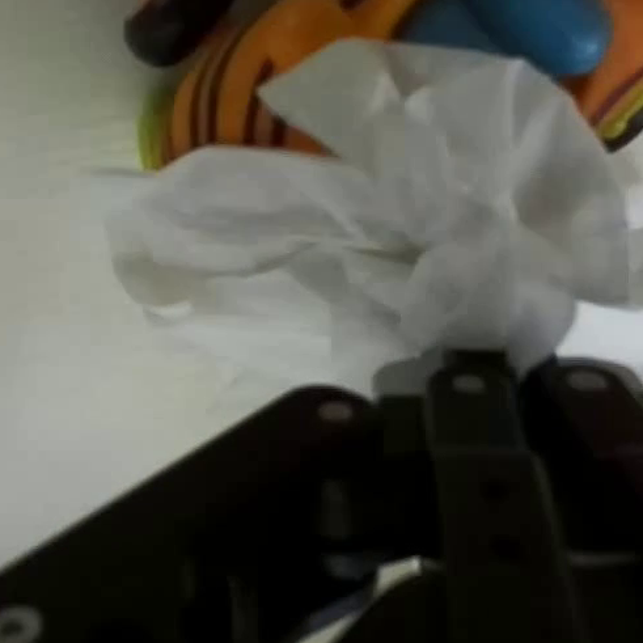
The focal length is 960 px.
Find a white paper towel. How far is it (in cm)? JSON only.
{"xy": [431, 240], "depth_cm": 14.9}
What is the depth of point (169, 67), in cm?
21.8
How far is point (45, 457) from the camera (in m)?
0.262
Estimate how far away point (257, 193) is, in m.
0.161
